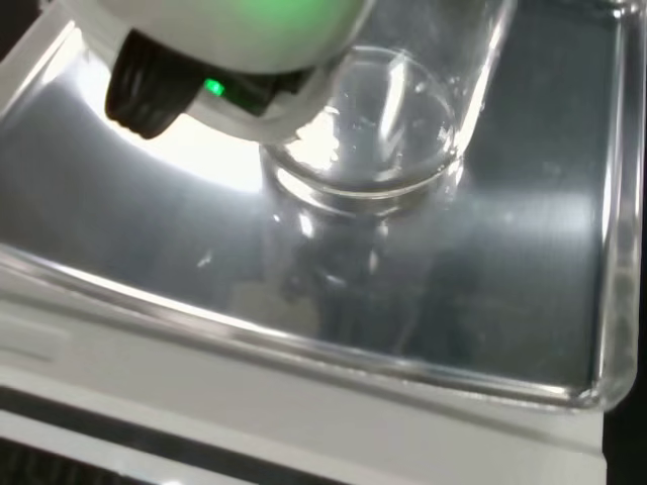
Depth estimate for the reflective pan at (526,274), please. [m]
Roughly 0.157 m from the viewpoint.

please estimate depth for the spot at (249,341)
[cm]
It's roughly 15.3 cm from the lens.

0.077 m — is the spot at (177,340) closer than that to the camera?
no

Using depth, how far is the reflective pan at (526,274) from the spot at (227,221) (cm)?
7.9 cm

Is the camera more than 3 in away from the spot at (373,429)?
yes

